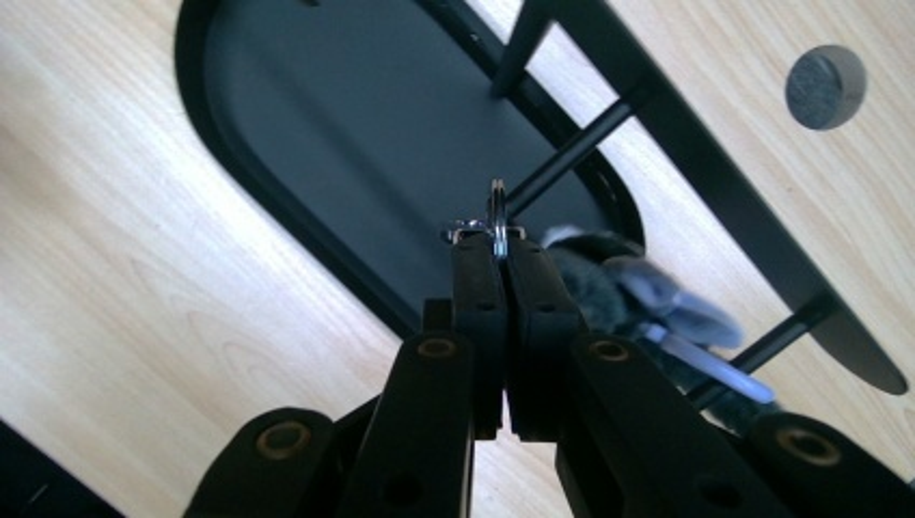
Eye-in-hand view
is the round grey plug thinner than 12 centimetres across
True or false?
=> true
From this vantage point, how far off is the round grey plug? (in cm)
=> 28.4
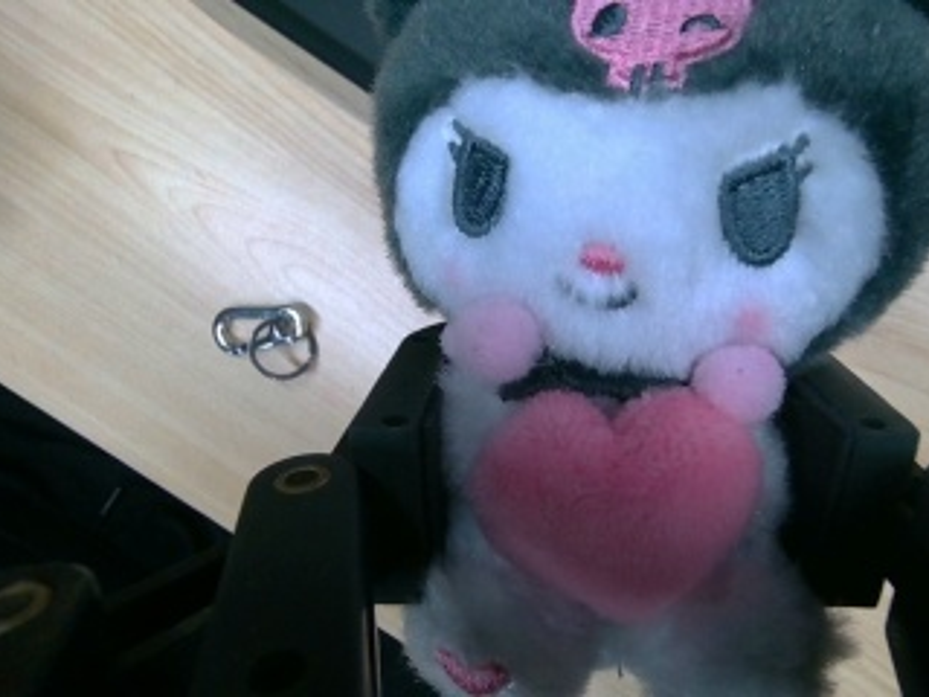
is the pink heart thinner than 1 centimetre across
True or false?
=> false
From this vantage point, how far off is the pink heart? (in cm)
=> 7.2
